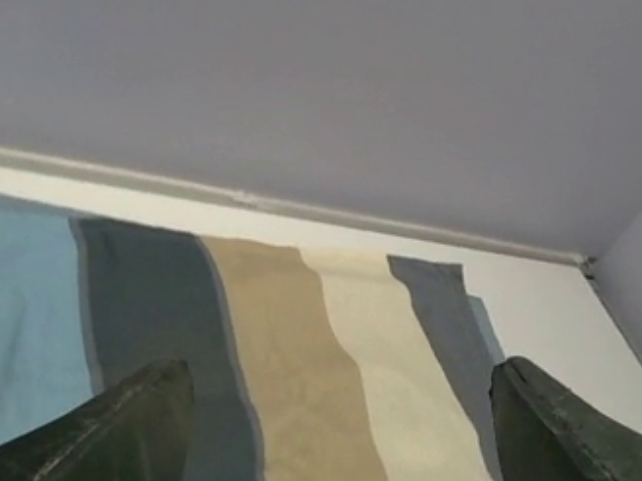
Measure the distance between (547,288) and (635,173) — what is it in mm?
193

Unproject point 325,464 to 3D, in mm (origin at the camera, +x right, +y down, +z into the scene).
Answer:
(4, 173, 584)

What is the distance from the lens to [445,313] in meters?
0.799

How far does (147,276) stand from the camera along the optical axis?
2.133ft

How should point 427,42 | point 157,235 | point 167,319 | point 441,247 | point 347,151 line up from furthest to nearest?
point 441,247, point 347,151, point 427,42, point 157,235, point 167,319

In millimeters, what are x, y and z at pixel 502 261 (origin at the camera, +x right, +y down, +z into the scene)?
(230, 26, 961)

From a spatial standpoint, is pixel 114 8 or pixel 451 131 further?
pixel 451 131

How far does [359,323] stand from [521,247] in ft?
1.200

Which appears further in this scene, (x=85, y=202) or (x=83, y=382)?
(x=85, y=202)

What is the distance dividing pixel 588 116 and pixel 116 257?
556 millimetres

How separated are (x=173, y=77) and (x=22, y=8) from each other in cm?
13.5

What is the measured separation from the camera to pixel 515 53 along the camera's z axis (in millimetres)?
787

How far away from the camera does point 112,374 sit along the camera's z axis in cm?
56.1

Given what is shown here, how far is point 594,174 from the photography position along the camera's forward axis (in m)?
0.960

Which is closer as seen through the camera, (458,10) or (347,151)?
(458,10)

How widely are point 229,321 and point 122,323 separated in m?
0.089

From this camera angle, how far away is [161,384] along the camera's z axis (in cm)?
13.0

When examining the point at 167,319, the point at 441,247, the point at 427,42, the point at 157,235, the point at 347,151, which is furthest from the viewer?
the point at 441,247

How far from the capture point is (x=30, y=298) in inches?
23.10

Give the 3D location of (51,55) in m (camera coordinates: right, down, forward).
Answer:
(-0.226, -0.155, 0.667)

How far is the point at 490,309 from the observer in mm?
870

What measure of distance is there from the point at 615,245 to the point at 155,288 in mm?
701

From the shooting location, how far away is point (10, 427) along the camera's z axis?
0.500 meters
